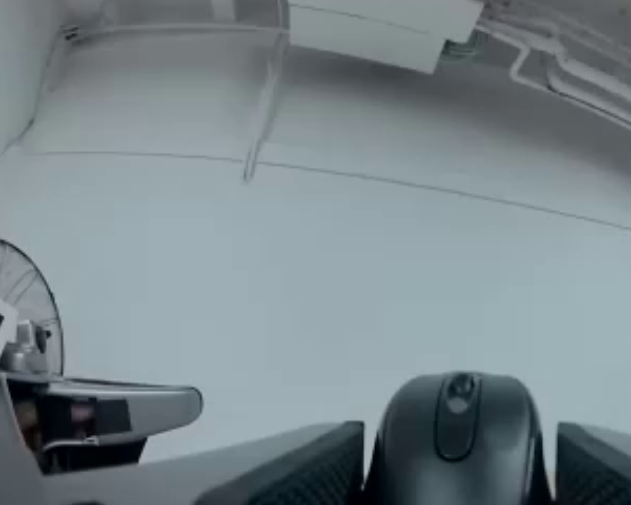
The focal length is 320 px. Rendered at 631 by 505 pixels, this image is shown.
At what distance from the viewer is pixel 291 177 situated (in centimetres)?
167.9

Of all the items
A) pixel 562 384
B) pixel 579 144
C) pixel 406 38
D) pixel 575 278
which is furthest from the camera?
pixel 579 144

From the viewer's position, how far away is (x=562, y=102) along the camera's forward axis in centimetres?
186.3

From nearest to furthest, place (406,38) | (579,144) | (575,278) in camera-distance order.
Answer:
(575,278), (406,38), (579,144)

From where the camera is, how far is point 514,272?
1.384m

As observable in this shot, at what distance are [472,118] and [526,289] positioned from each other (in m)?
1.171

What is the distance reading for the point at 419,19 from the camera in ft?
4.662

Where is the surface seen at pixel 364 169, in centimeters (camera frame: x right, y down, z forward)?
(24.2, -43.9, 167.3)

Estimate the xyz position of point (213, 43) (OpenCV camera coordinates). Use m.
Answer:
(-0.792, -1.395, 2.131)

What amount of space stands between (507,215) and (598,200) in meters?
0.786

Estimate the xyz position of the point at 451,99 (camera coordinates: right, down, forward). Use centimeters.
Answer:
(81.3, -103.1, 186.2)

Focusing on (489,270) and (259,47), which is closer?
(489,270)

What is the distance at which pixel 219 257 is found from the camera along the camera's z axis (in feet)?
5.066

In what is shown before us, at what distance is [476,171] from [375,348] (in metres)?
1.145

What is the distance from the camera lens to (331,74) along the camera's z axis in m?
1.983

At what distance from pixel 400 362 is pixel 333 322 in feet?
1.106

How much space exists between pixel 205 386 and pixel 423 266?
1090mm

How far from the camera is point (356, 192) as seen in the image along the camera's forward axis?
63.76 inches

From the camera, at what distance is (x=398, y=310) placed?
4.515 feet

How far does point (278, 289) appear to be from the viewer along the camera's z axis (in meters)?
1.465

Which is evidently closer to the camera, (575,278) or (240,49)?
(575,278)

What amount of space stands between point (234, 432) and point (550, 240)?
1.825 meters

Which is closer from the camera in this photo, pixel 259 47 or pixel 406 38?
pixel 406 38
